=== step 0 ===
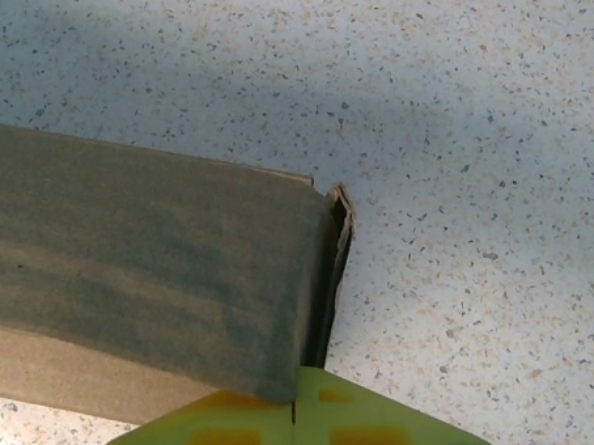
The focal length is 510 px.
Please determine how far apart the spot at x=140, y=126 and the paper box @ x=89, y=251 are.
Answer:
around 20.0 cm
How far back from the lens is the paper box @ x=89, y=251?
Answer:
around 9.4 cm
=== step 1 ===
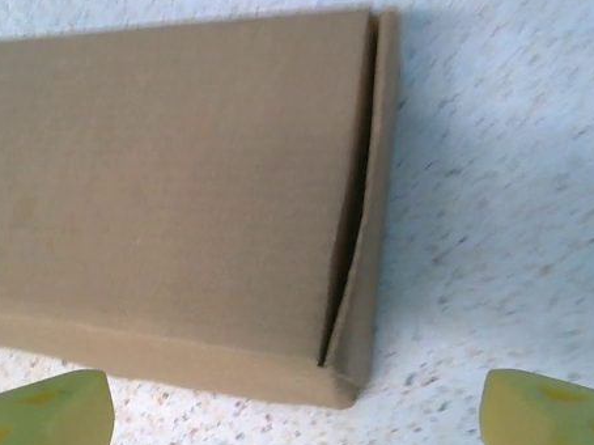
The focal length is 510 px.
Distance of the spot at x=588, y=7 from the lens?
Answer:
around 25.3 cm
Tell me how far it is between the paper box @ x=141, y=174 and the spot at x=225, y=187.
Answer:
around 4.2 cm
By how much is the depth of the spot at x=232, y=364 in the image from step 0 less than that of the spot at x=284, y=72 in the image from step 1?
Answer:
14.2 cm
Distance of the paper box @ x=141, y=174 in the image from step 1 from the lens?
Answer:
around 22.3 cm
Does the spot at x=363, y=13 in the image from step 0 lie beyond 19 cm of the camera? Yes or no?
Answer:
yes
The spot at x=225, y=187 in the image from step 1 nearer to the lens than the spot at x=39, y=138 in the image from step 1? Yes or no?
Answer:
yes
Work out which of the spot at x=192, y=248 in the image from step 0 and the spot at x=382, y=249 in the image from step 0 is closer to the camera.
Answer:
the spot at x=192, y=248 in the image from step 0
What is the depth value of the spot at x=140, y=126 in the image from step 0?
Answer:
around 27.9 cm
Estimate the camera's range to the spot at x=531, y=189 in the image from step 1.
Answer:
around 22.8 cm
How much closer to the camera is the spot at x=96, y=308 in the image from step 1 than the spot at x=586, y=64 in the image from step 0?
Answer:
7.4 cm
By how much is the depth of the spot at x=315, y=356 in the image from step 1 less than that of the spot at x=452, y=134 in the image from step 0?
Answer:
10.0 cm
